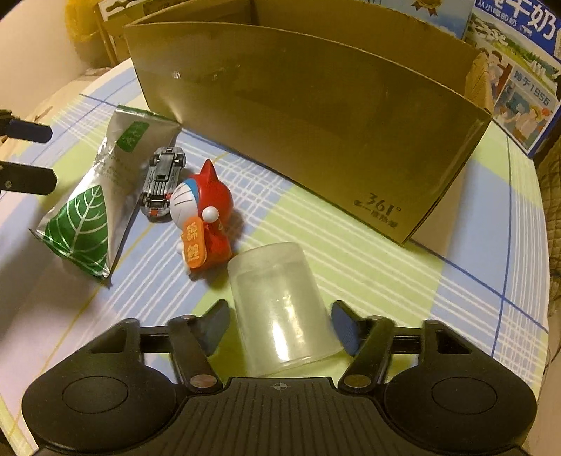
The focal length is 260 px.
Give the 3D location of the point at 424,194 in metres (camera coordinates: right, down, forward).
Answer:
(0.088, -0.029, 0.141)

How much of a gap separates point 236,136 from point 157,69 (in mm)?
116

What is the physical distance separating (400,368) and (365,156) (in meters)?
0.132

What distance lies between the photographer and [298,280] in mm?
143

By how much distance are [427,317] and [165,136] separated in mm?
288

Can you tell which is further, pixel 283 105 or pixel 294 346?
pixel 283 105

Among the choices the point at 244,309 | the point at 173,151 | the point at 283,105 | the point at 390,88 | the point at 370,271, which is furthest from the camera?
the point at 173,151

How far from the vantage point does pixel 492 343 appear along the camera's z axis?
0.151m

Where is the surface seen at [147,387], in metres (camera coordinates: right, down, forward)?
(-0.032, 0.035, 0.050)

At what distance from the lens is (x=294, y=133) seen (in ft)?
0.562

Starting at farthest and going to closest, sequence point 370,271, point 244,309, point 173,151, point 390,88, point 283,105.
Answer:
1. point 173,151
2. point 370,271
3. point 283,105
4. point 244,309
5. point 390,88

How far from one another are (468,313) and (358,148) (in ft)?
0.506

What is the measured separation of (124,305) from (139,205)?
0.297 feet

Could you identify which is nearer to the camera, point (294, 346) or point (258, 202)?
point (294, 346)

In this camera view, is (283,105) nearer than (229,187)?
Yes

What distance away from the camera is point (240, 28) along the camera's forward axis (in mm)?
119

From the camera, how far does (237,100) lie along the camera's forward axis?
0.176 metres

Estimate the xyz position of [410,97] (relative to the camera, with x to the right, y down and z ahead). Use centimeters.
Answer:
(6.3, -7.0, 10.0)

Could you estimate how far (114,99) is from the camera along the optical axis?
30.8 centimetres

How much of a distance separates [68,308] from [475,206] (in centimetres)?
39.2

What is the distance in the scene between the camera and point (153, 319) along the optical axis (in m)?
0.161

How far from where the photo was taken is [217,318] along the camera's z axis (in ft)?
0.364

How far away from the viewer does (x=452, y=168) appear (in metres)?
0.115
